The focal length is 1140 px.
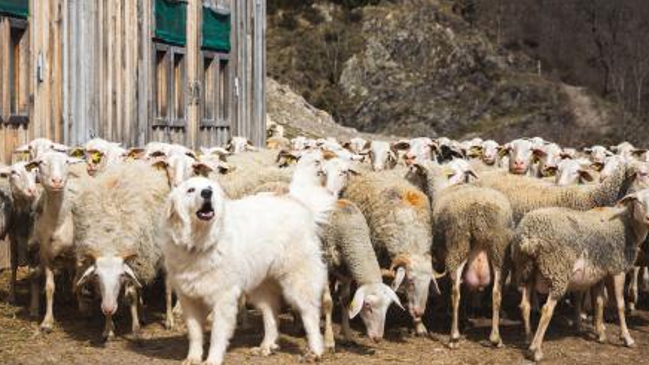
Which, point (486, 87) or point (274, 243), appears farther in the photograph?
point (486, 87)

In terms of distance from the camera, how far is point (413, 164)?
15220mm

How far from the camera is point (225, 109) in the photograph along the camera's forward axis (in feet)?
76.4

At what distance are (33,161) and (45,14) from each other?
5.05 meters

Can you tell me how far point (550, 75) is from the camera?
75.3m

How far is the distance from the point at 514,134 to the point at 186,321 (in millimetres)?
52468

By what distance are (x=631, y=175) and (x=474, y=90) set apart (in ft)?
168

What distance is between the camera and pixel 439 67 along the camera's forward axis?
63.2m

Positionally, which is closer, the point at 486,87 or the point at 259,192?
the point at 259,192

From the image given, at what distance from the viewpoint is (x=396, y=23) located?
63985mm

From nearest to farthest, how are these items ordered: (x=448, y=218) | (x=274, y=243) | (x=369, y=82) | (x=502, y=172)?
(x=274, y=243) → (x=448, y=218) → (x=502, y=172) → (x=369, y=82)

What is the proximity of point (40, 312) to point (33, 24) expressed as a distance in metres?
5.53

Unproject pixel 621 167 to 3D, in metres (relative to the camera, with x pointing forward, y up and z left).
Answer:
(13.32, 0.17, -3.49)

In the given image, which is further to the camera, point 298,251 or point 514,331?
point 514,331

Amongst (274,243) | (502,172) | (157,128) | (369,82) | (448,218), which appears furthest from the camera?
(369,82)

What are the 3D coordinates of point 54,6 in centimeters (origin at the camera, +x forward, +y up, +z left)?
(1697, 262, 403)

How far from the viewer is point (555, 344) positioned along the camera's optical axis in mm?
11929

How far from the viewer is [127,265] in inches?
449

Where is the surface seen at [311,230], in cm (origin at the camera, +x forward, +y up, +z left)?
(1082, -45, 12)

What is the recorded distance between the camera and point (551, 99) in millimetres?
64304

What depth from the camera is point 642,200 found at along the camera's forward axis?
38.2ft

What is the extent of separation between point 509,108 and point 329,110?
10.6m

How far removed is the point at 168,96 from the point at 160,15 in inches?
60.9
